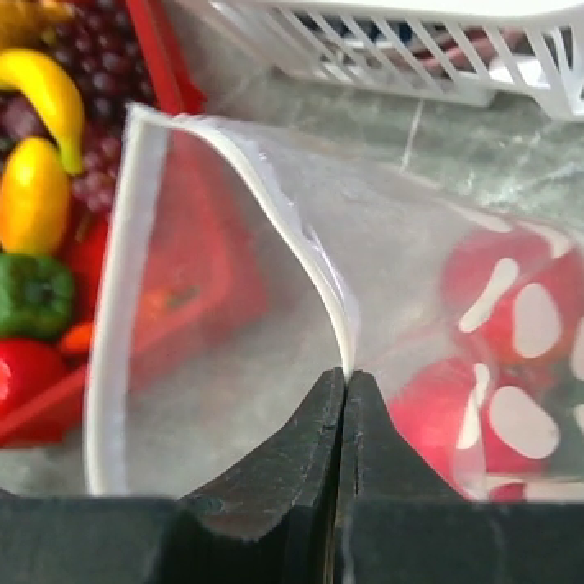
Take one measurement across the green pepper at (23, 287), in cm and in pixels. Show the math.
Actual size ≈ 6.7 cm
Edge pixels: (23, 254), (25, 334)
Size in pixels = sqrt((25 - 23)^2 + (334 - 254)^2) = 80 px
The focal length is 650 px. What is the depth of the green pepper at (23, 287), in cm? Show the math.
Depth = focal length * actual size / size in pixels = 650 * 6.7 / 80 = 54.4 cm
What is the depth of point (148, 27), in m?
0.50
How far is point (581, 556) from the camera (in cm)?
3.2
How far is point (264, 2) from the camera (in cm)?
35.1
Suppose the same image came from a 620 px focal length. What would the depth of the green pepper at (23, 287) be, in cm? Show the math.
Depth = focal length * actual size / size in pixels = 620 * 6.7 / 80 = 51.9 cm
